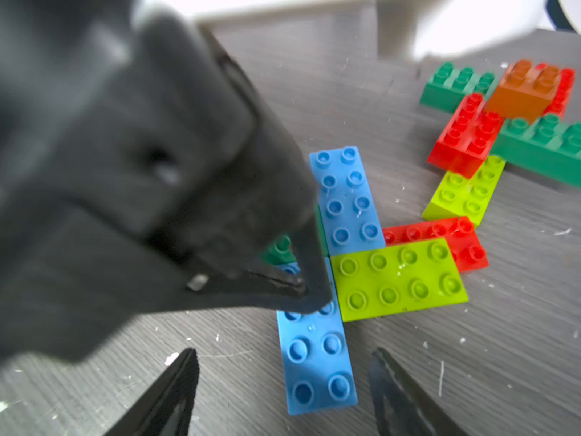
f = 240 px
* **fingertip-nearest of the lime brick located at (461, 197), the blue brick located at (345, 200):** blue brick
* **the orange square brick located at (524, 93) fingertip range (millimetres):** 219
